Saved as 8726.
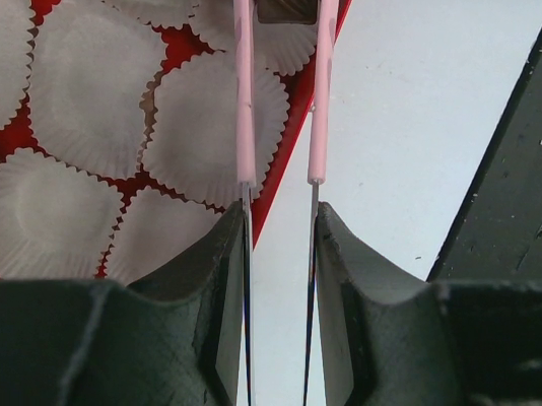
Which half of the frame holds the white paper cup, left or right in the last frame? left
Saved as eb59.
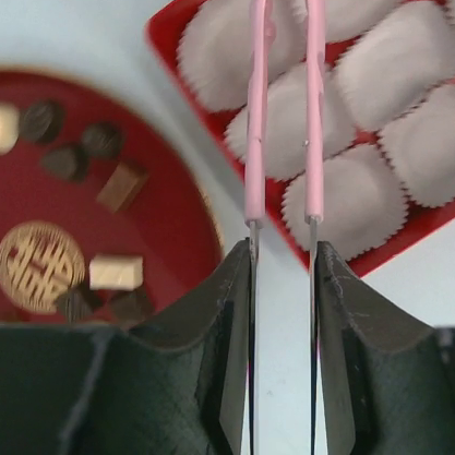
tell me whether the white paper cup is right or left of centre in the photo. right
